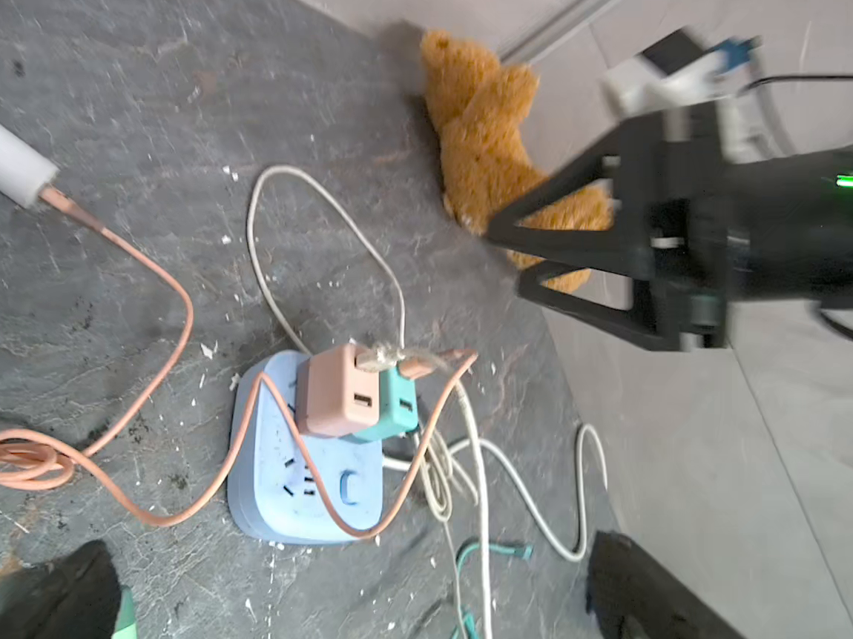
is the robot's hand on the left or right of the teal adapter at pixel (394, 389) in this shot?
left
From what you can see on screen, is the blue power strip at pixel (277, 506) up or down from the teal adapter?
down
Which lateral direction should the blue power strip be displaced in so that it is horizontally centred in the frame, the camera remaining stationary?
right
